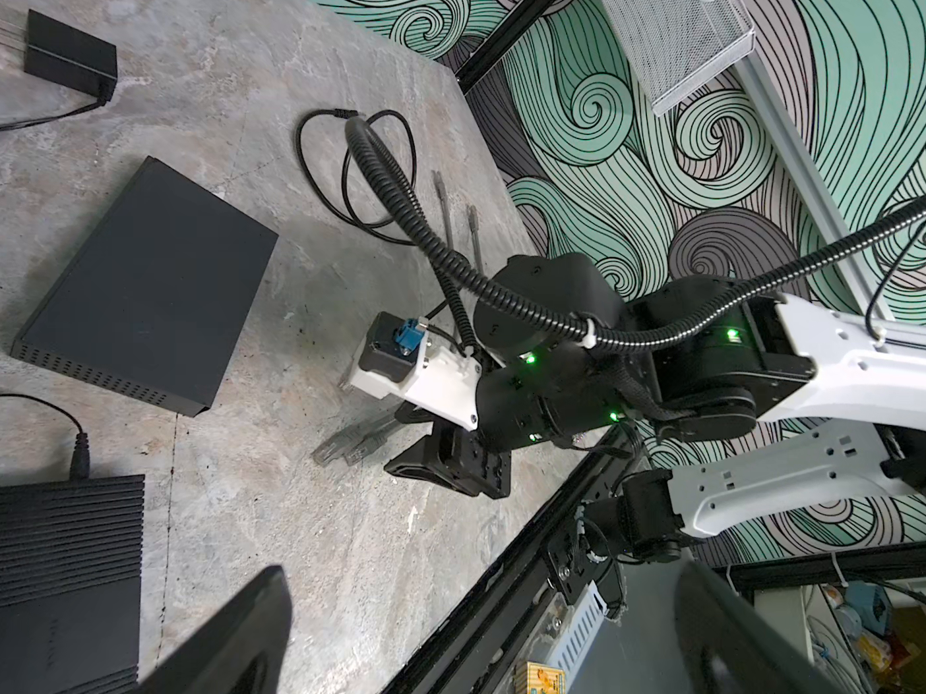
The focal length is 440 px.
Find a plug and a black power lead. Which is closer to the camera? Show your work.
Plug: at (72, 59), depth ≈ 31.9 cm
Black power lead: at (80, 460), depth ≈ 24.5 cm
Comparison: 24.5 < 31.9
Closer to the camera: black power lead
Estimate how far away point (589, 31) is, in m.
0.798
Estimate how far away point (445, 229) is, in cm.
63.7
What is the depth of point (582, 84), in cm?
81.9
